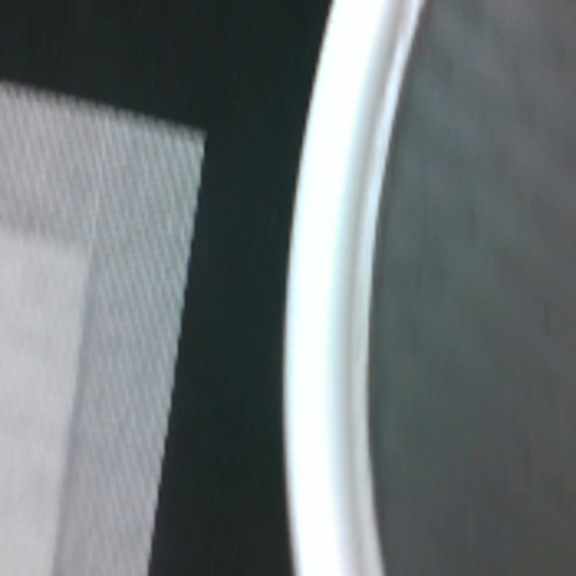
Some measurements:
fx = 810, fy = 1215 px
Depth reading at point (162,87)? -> It's 35.5 cm away.
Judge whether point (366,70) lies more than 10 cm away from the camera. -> yes
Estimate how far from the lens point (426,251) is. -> Point (426,251) sits about 16.7 cm away.
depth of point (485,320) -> 16.7 cm.
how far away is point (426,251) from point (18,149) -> It comes to 24.8 cm.
